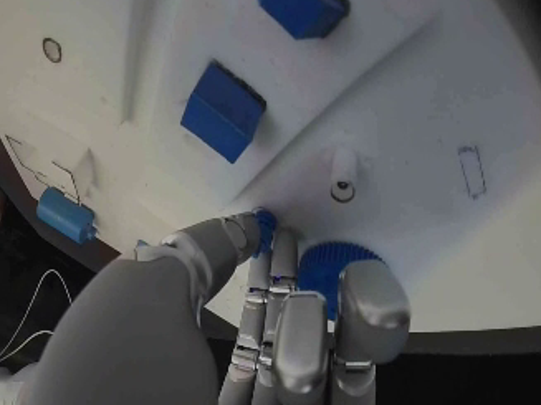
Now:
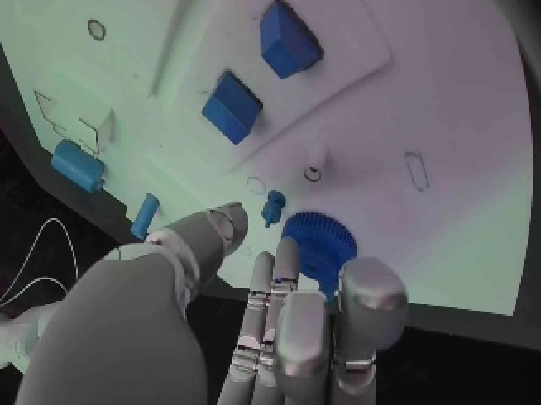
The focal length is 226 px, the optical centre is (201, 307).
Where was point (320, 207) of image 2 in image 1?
[347, 235]
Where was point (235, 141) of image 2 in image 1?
[233, 157]
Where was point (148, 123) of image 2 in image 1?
[128, 157]
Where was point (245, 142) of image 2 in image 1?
[247, 159]
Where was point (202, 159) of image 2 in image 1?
[195, 193]
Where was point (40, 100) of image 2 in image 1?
[13, 145]
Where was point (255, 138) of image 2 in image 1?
[260, 152]
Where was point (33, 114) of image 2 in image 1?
[17, 163]
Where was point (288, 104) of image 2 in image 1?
[302, 96]
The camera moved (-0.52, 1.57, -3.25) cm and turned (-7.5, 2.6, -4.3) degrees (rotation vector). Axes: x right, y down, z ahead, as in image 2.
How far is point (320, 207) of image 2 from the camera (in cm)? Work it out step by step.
Same point in image 1: (347, 235)
Lens distortion: too large to triangulate
Depth: about 13.9 cm
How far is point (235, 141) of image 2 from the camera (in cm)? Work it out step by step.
Same point in image 1: (233, 157)
Lens distortion: too large to triangulate
Depth: about 9.5 cm
